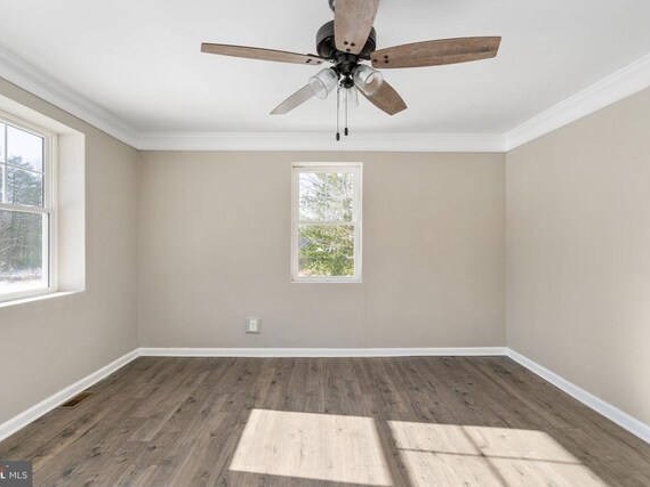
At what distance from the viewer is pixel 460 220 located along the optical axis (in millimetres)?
3863

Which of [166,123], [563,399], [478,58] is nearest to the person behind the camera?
[478,58]

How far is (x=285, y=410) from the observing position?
261 centimetres

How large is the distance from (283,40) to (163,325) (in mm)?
3104

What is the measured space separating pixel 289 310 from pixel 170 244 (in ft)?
4.84

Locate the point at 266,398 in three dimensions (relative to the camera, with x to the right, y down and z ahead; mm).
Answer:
(-467, 1238, 2794)

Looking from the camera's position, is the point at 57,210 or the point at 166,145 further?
the point at 166,145

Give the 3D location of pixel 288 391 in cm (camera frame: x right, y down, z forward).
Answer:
(-31, 124, 292)

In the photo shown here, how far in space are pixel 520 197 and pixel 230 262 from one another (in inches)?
122

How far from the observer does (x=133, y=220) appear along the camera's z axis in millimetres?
3675

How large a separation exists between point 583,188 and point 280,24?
2.57m

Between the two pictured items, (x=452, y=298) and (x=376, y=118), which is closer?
(x=376, y=118)

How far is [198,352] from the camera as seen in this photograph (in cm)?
377

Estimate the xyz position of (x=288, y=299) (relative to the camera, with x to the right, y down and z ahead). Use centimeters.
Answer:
(-40, 61, 382)

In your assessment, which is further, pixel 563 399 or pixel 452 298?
pixel 452 298

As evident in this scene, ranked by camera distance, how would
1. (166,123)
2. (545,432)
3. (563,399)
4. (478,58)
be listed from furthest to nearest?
(166,123) → (563,399) → (545,432) → (478,58)

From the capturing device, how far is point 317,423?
2419 mm

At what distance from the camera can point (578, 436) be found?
90.9 inches

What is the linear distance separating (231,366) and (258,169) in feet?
6.79

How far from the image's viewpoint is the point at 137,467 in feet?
6.37

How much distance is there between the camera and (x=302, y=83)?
255 cm

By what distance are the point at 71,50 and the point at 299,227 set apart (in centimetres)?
242

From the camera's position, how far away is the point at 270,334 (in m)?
3.80
